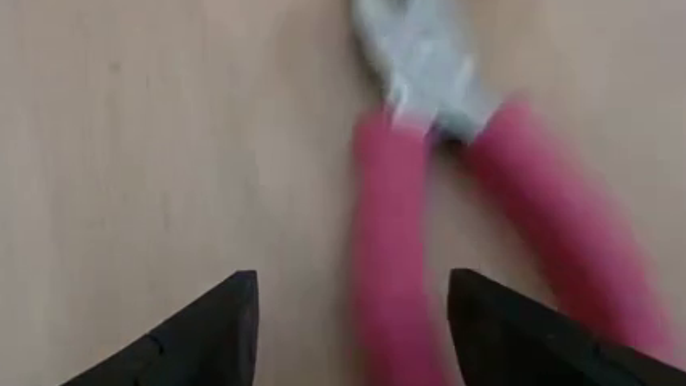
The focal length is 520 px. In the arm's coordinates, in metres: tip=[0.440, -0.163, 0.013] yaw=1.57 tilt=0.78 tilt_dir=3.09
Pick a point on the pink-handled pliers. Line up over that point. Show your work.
Pink-handled pliers: pixel (392, 214)
Going straight down, the gripper lands at: (351, 296)
Error right in the image ≈ 0.009 m
Error up in the image ≈ 0.018 m
Image right, in the arm's axes = (cos(yaw), sin(yaw)) = (cos(1.57), sin(1.57)) = (0.001, 1.000)
Image up, in the arm's axes = (-sin(yaw), cos(yaw)) = (-1.000, 0.001)
Move = error right × image right + error up × image up = 0.009 × (0.001, 1.000) + 0.018 × (-1.000, 0.001) = (-0.018, 0.009) m
Goal = tip + move = (0.440, -0.163) + (-0.018, 0.009) = (0.422, -0.154) m
Distance to move = √((-0.018)² + 0.009²) = 0.02012 m
Lined up already (within 0.02 m)? 0.02012 ≥ 0.02, so no
